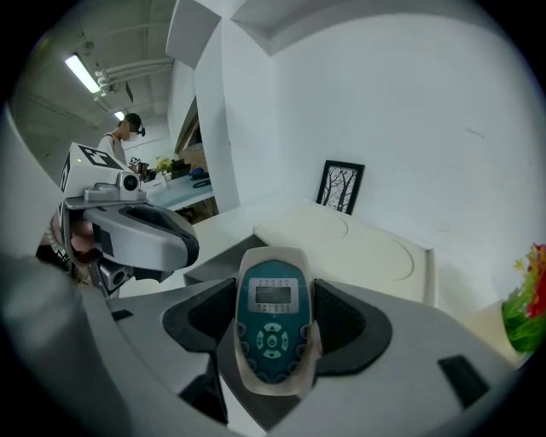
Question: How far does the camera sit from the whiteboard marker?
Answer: I can't spot any whiteboard marker.

